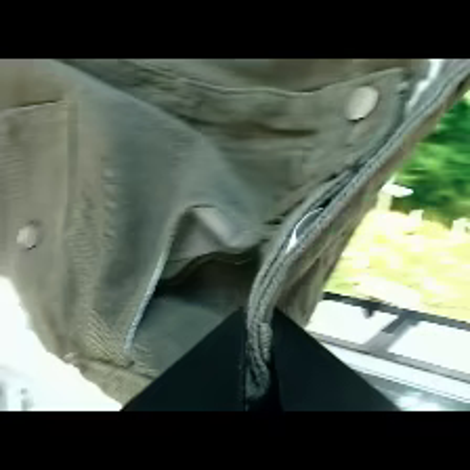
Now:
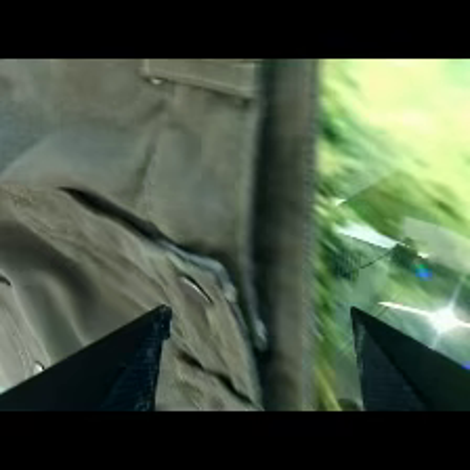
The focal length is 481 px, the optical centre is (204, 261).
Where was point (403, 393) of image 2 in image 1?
on the gripper
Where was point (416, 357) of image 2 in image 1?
on the gripper
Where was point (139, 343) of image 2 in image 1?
on the gripper
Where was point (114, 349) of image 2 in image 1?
on the gripper
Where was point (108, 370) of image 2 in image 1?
on the gripper
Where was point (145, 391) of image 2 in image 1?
on the gripper
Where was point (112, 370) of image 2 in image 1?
on the gripper
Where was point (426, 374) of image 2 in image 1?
on the gripper
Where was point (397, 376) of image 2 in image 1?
on the gripper
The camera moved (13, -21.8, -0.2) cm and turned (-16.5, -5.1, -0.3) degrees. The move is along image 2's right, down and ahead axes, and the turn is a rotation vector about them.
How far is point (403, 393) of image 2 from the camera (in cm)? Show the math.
Same point in image 1: it moves with the camera, so can't triangulate
Estimated depth ≈ 12.4 cm
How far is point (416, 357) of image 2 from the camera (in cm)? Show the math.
Same point in image 1: it moves with the camera, so can't triangulate
Estimated depth ≈ 12.4 cm
